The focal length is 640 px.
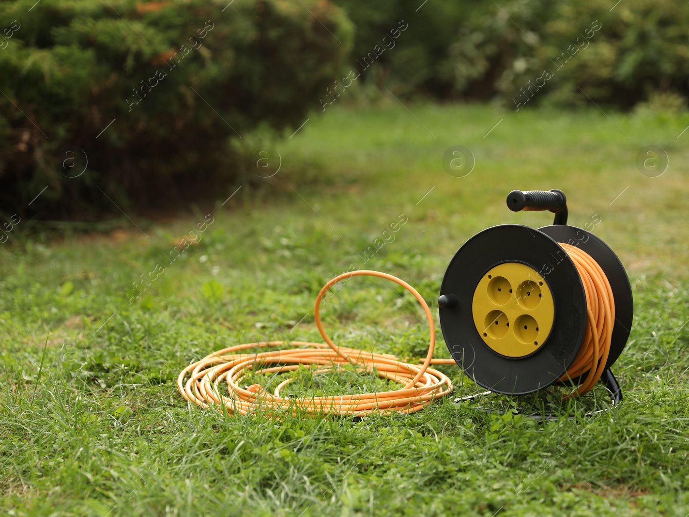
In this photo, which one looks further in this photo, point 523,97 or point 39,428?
point 523,97

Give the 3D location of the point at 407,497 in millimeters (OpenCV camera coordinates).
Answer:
(187, 709, 1907)

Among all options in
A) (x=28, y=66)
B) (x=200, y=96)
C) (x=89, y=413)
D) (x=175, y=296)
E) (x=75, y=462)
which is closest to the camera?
(x=75, y=462)

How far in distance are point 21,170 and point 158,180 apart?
1.49 meters

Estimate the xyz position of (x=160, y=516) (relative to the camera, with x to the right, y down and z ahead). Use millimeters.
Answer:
(-526, 735, 1850)

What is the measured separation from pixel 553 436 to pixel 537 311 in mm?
427

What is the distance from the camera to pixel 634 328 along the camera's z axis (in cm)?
309

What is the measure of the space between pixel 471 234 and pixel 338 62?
285 cm

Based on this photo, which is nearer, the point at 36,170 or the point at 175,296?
the point at 175,296

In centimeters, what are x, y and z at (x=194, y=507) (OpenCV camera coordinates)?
(-43, 71, 185)

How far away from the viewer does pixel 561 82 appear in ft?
39.1

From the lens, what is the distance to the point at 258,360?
292 cm

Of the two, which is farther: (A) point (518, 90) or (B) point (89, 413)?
(A) point (518, 90)

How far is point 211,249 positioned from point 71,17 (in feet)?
7.52

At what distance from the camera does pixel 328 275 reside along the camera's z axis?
4.14m

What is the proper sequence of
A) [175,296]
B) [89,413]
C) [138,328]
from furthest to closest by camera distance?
[175,296] > [138,328] > [89,413]

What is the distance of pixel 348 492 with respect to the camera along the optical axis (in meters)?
1.88

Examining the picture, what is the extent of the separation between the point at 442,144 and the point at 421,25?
6744mm

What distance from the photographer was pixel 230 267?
14.8 feet

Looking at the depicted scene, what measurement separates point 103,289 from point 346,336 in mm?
1658

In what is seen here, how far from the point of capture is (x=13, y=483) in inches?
82.3

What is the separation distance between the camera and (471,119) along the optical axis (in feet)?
37.6

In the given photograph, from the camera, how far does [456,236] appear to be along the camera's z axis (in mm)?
4978
